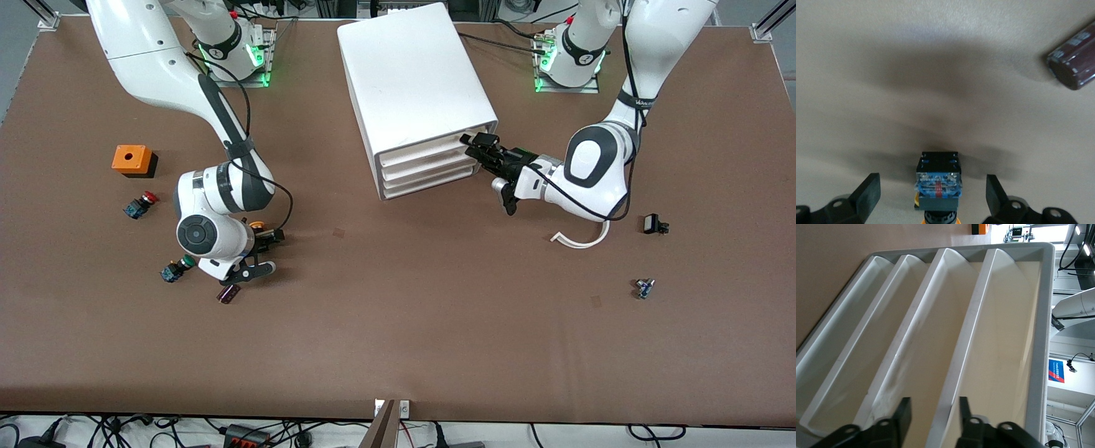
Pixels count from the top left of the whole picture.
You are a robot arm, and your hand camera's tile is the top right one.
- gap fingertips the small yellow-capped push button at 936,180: 2.9 centimeters
